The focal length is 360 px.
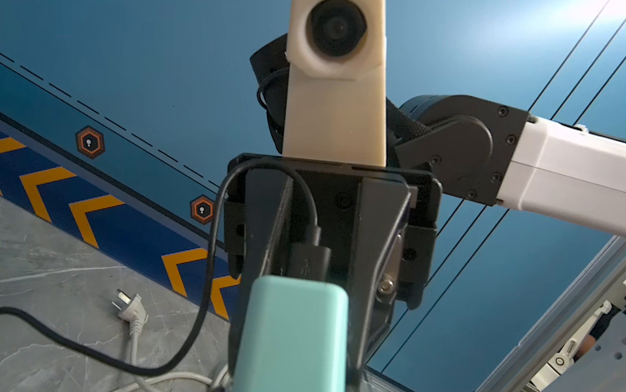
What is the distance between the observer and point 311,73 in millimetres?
141

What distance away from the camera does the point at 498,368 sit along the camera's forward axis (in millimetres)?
698

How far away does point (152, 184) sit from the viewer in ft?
1.833

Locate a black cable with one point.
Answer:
(212, 256)

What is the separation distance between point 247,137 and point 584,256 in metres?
0.603

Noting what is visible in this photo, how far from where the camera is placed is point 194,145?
548 millimetres

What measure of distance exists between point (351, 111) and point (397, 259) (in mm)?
65

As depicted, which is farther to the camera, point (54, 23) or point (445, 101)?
point (54, 23)

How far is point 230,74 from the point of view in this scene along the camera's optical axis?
0.525m

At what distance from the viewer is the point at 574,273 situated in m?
0.663

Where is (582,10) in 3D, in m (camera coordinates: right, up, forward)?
(0.378, 0.245, 0.545)

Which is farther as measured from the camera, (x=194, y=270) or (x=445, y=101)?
(x=194, y=270)

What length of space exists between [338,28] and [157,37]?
0.465 m

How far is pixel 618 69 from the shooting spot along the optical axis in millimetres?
571

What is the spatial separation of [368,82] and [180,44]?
44.4cm

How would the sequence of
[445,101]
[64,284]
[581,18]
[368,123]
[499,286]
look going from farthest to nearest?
[499,286] > [581,18] > [64,284] > [445,101] > [368,123]

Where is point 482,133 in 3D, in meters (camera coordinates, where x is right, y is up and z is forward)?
(0.099, 0.034, 0.223)

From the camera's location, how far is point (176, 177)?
22.01 inches
